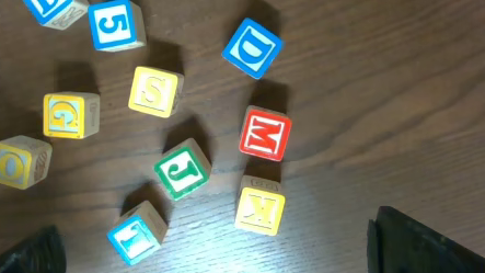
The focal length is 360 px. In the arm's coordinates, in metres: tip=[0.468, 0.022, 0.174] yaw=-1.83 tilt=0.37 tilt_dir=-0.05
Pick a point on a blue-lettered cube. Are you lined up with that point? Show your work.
Blue-lettered cube: pixel (253, 47)
Spot straight below the gripper: (228, 145)
Error right in the picture ≈ 0.017 m
Error up in the picture ≈ 0.071 m
Picture right, in the arm's axes = (cos(yaw), sin(yaw)) = (cos(-1.83), sin(-1.83)) = (-0.256, -0.967)
Picture up, in the arm's axes = (-sin(yaw), cos(yaw)) = (0.967, -0.256)
Move = error right × picture right + error up × picture up = 0.017 × (-0.256, -0.967) + 0.071 × (0.967, -0.256) = (0.064, -0.035) m
Target = tip + move = (0.468, 0.022) + (0.064, -0.035) = (0.532, -0.013) m
Length of the move = √(0.064² + (-0.035)²) = 0.073 m
Lined up (within 0.02 m)? 0.073 ≥ 0.02, so no
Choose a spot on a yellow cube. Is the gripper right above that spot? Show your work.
Yellow cube: pixel (157, 89)
Spot straight below the gripper: (228, 145)
Error right in the picture ≈ -0.048 m
Error up in the picture ≈ 0.043 m
Picture right, in the arm's axes = (cos(yaw), sin(yaw)) = (cos(-1.83), sin(-1.83)) = (-0.256, -0.967)
Picture up, in the arm's axes = (-sin(yaw), cos(yaw)) = (0.967, -0.256)
Move = error right × picture right + error up × picture up = -0.048 × (-0.256, -0.967) + 0.043 × (0.967, -0.256) = (0.054, 0.035) m
Target = tip + move = (0.468, 0.022) + (0.054, 0.035) = (0.522, 0.057) m
Length of the move = √(0.054² + 0.035²) = 0.064 m
Lined up (within 0.02 m)? 0.064 ≥ 0.02, so no
